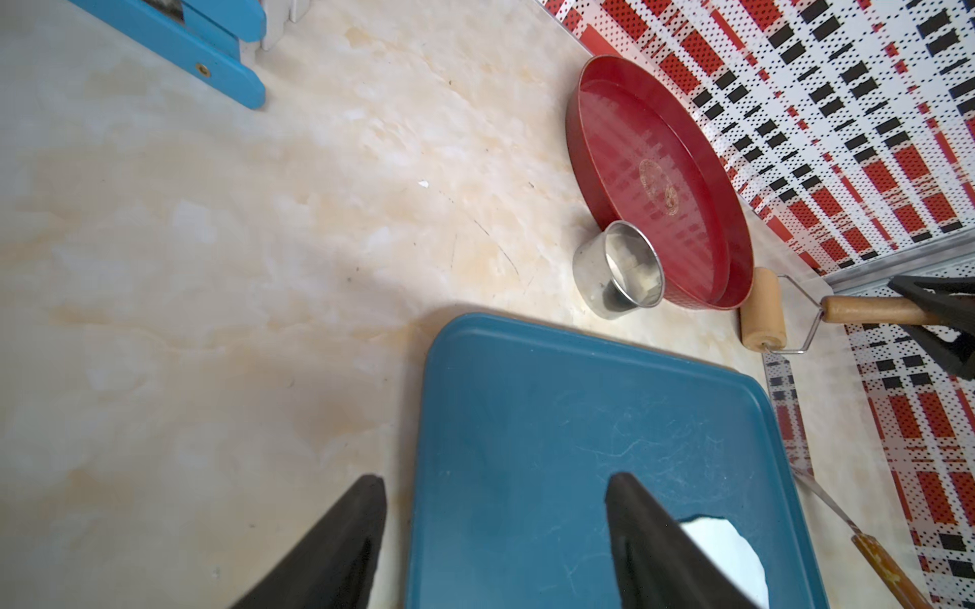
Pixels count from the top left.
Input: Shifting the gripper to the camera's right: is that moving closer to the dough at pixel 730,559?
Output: yes
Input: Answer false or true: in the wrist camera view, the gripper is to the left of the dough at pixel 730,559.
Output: true
